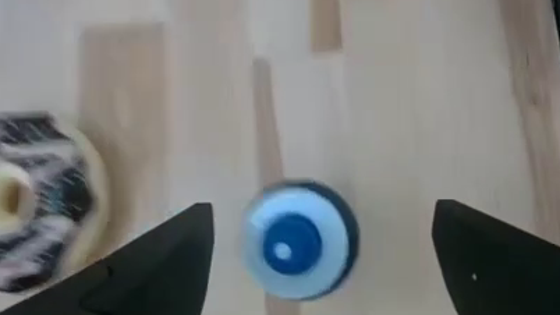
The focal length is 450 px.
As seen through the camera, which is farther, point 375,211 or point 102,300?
point 375,211

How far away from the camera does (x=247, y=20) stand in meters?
0.221

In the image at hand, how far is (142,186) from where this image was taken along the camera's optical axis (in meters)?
0.218

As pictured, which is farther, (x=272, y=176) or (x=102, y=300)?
(x=272, y=176)

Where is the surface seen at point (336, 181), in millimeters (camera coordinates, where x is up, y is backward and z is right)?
(-11, -207, 26)

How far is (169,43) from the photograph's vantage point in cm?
22.5

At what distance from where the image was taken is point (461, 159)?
0.660 feet

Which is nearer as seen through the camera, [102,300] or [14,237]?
[102,300]

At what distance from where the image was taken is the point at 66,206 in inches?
7.58

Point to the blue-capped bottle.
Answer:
(298,243)

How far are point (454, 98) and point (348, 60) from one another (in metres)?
0.052

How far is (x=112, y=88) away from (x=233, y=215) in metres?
0.089

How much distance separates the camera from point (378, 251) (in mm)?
201

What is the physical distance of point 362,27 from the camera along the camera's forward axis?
0.214 metres

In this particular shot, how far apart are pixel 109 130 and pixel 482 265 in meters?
0.188

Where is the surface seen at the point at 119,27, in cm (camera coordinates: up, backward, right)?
(6.7, -23.0, -8.2)

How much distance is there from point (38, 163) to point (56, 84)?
55 mm

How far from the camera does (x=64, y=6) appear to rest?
9.25 inches
